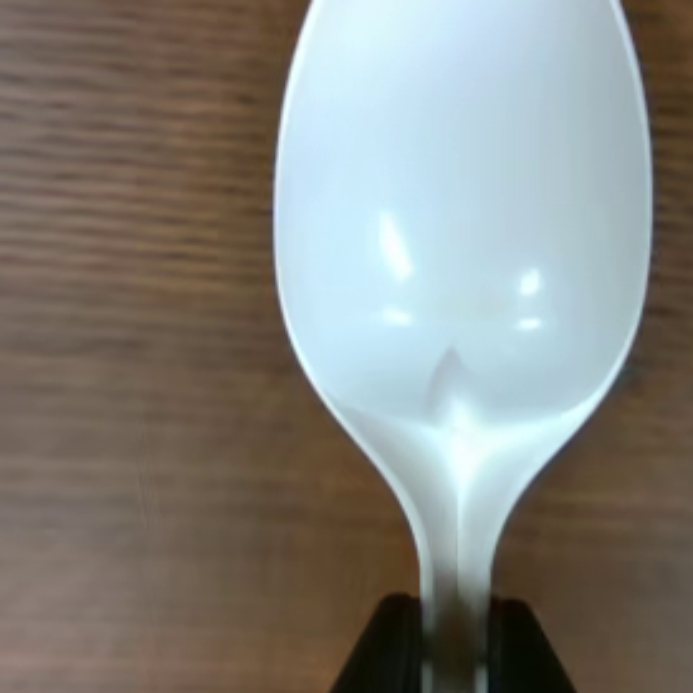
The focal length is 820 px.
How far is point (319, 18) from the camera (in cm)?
7.8
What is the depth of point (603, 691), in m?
0.108
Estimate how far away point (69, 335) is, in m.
0.095
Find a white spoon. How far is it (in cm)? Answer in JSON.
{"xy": [464, 163], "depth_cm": 8.0}
